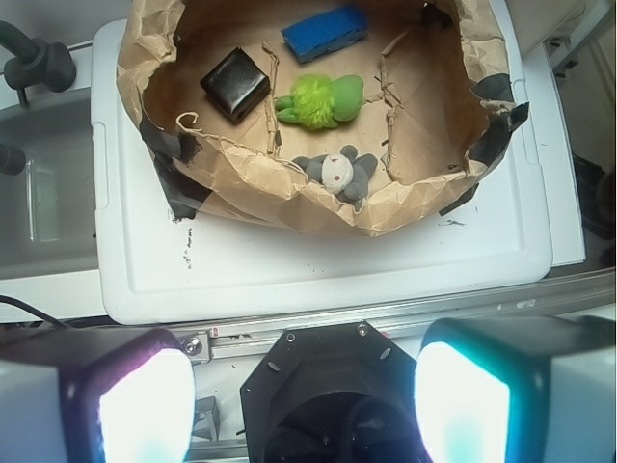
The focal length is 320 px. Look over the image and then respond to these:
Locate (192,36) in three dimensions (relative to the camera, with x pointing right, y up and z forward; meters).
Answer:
(-0.093, 0.184, 0.282)

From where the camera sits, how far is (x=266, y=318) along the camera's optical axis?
0.28 meters

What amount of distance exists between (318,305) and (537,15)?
0.32 metres

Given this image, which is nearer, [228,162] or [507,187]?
[228,162]

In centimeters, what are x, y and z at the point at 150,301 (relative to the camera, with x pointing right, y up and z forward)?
(-12.8, -5.9, 28.1)

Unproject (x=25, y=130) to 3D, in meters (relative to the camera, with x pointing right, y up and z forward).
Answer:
(-0.286, 0.112, 0.313)

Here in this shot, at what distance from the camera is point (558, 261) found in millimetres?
276

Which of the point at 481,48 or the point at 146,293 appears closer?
the point at 481,48

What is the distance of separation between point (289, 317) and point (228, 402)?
9.5 cm

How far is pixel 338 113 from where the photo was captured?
0.27 m

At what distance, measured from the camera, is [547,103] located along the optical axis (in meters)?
0.28

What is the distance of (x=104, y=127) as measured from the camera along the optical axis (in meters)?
0.29

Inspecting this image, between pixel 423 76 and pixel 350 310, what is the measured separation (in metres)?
0.22

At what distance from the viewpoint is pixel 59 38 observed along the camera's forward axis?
30.1cm

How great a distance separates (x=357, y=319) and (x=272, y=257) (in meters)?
0.09

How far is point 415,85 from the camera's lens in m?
0.28

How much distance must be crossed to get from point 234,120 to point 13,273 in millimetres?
277

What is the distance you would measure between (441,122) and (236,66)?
0.19 meters

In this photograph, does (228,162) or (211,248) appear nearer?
(228,162)

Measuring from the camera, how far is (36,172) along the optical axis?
31.4 centimetres

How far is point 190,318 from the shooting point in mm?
281
